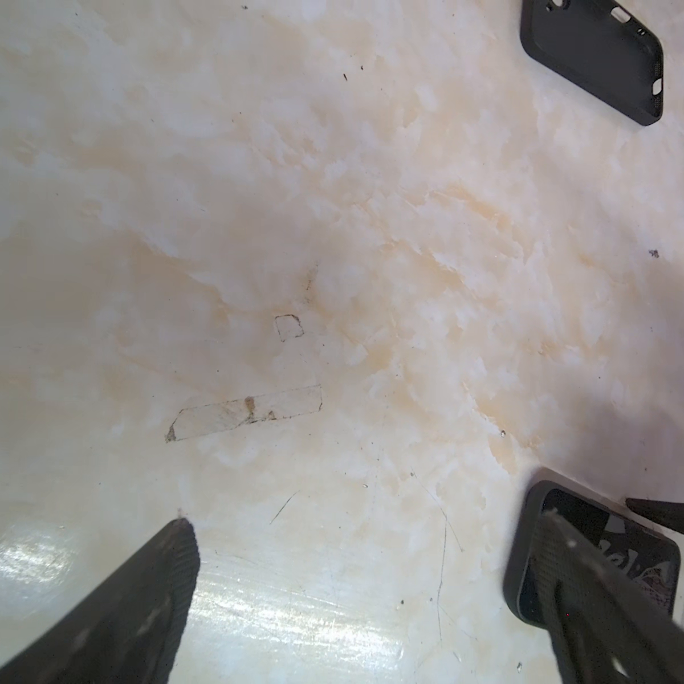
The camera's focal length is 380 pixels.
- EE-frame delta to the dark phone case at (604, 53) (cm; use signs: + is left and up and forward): -20, 13, 30
